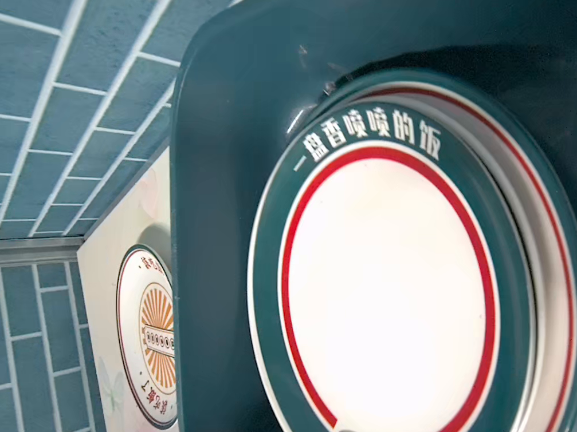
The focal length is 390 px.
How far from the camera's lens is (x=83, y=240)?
77.1 centimetres

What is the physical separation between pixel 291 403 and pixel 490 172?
0.168 meters

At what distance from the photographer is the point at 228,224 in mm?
258

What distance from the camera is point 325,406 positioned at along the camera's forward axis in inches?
8.34

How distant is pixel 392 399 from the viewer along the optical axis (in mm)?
175

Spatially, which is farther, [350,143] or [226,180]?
[226,180]

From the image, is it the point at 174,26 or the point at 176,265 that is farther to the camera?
the point at 174,26

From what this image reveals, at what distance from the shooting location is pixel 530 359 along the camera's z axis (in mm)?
112

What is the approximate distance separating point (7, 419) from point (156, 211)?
433 millimetres

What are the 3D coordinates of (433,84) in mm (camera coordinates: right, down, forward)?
(60, -50, 155)

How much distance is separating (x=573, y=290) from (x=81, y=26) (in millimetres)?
344

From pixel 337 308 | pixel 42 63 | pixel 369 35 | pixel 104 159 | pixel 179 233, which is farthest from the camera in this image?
pixel 104 159

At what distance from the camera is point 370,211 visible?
18.7 centimetres

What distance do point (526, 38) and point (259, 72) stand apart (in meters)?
0.131

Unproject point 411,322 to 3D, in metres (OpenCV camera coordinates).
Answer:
(0.057, 0.047, 0.169)

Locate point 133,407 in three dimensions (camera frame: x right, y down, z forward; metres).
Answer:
(-0.198, 0.242, 0.565)

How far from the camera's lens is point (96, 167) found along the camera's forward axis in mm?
539

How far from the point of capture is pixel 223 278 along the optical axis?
10.19 inches

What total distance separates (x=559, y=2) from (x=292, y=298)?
7.26 inches

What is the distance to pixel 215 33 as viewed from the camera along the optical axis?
0.658 ft

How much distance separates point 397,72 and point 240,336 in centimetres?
18.0

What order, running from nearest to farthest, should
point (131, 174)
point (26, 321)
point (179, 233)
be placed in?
point (179, 233)
point (131, 174)
point (26, 321)

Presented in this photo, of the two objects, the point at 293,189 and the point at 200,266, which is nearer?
the point at 293,189
